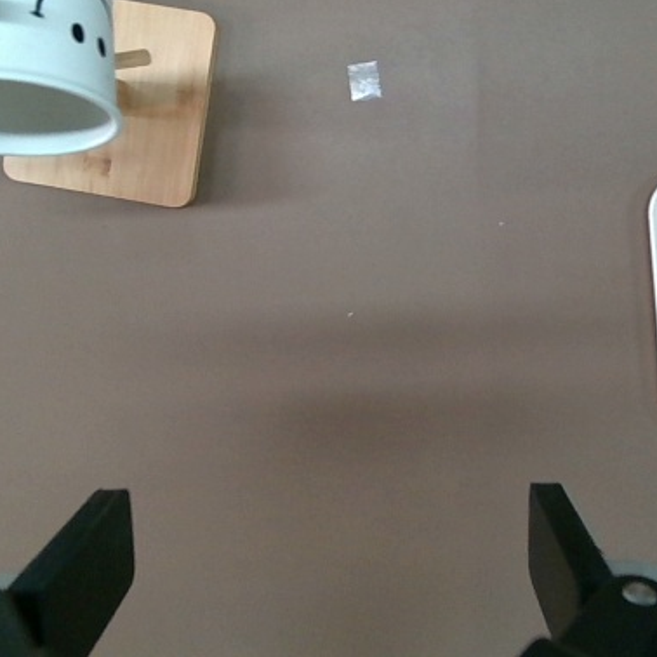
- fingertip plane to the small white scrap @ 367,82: 15.7 inches
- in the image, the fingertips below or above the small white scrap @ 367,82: below
